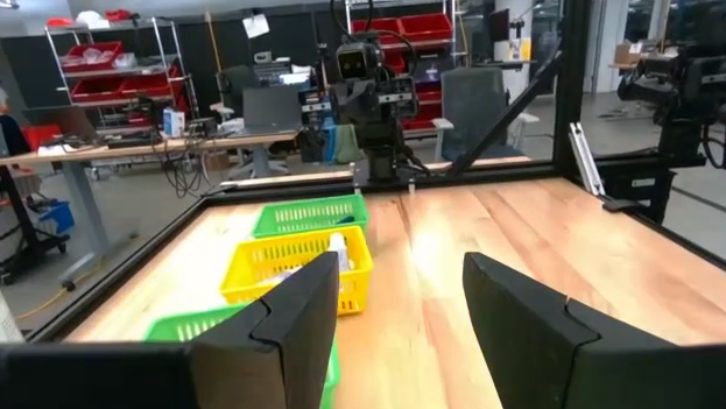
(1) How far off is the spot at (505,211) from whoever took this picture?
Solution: 61 centimetres.
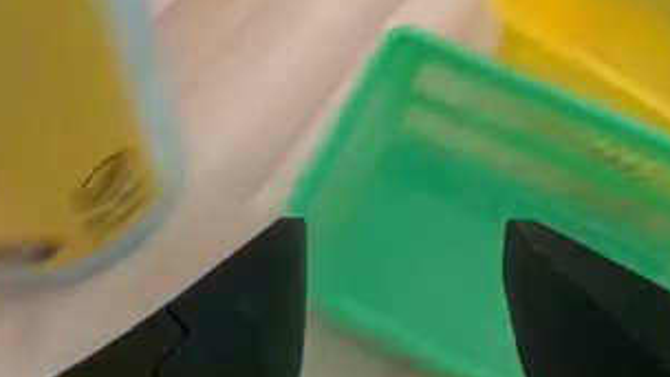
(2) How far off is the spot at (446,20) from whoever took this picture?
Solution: 35 centimetres.
